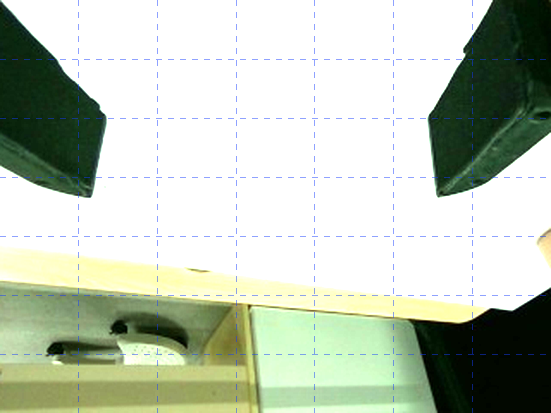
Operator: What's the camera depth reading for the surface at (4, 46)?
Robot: roughly 7.2 cm
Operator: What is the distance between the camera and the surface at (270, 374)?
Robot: roughly 143.5 cm
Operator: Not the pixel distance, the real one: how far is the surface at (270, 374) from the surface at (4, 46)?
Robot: roughly 152.1 cm
